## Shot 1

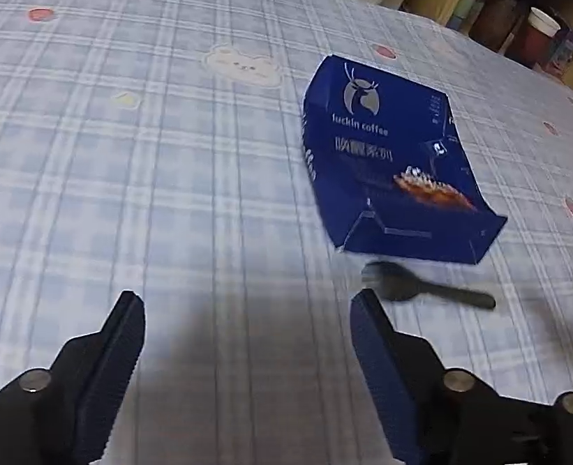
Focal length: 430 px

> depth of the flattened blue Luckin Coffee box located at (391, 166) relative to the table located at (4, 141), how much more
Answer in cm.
7.6 centimeters
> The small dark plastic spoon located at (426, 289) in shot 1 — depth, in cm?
25.8 centimeters
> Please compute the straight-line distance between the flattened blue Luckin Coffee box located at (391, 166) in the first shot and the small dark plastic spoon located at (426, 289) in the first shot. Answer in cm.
9.0 centimeters
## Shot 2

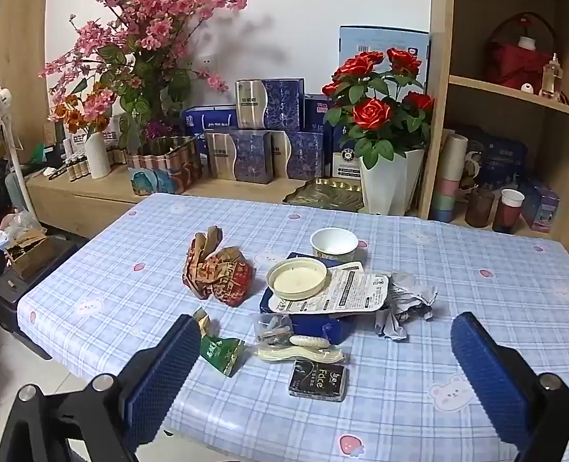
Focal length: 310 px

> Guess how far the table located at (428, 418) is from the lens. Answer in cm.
29.9 centimeters
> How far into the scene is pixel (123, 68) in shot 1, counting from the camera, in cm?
28.6 centimeters
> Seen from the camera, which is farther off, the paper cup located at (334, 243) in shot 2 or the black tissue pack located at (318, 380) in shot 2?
the paper cup
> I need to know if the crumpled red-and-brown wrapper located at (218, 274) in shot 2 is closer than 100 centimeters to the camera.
yes
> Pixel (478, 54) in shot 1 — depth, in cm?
55.0 centimeters
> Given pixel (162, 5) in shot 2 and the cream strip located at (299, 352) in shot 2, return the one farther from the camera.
pixel (162, 5) in shot 2
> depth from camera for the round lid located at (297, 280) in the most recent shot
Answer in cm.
47.3 centimeters
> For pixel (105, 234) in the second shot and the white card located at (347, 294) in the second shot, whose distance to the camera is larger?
pixel (105, 234) in the second shot
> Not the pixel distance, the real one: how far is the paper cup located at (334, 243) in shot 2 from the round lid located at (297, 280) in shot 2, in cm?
11.8 centimeters
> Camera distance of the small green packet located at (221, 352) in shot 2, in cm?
39.3 centimeters
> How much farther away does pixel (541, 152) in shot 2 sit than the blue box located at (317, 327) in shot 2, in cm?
31.1 centimeters
